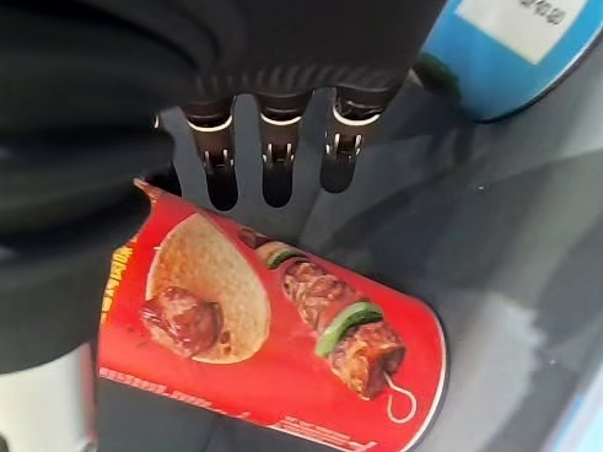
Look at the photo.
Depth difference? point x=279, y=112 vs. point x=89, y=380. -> roughly 0.071 m
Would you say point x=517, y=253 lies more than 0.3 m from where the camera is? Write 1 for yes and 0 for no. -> 0
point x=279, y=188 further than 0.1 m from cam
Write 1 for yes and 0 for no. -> 1
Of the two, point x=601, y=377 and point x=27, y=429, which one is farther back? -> point x=601, y=377
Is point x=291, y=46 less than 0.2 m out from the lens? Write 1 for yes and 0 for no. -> 1
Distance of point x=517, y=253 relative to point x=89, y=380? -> roughly 0.120 m
